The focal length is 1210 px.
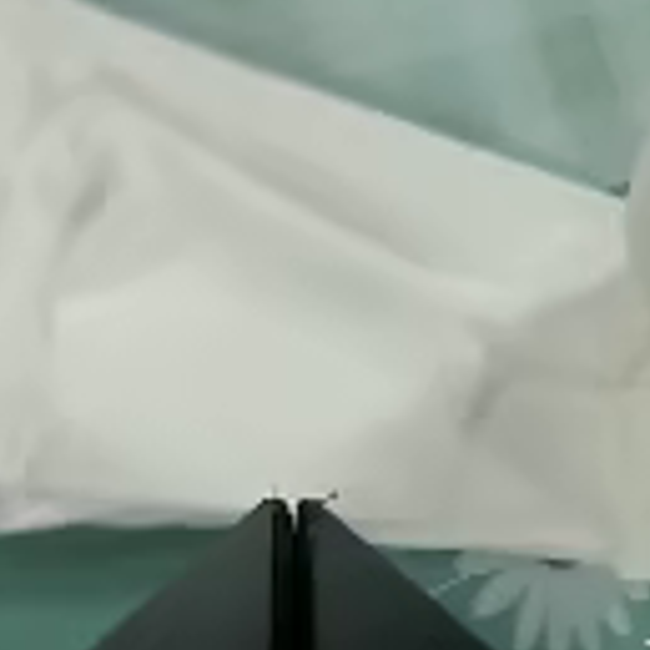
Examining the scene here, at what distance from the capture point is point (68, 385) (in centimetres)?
41.2

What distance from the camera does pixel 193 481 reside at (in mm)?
436

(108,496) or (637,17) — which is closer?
(108,496)

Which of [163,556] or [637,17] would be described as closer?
[163,556]

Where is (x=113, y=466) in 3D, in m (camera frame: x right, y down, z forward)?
(-0.074, 0.049, 0.419)

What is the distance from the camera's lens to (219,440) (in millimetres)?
442

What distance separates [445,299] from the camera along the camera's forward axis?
1.650 feet

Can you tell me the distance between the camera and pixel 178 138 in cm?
44.0

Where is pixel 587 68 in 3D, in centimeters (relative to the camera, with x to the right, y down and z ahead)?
(11.9, -11.6, 55.3)

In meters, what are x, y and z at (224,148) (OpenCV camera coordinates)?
(-0.037, -0.065, 0.449)

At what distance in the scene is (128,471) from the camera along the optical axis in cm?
42.2

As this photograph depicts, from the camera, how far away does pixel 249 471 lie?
449 millimetres

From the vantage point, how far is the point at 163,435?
16.95 inches

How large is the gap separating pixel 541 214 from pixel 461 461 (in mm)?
117

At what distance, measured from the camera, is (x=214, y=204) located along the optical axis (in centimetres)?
44.6

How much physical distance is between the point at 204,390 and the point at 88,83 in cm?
11.6

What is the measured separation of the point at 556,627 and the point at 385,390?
13.5cm

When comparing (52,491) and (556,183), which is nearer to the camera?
(52,491)

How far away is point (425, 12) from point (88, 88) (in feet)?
0.513

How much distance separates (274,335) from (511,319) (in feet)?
0.387

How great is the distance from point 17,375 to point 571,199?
26.6 cm
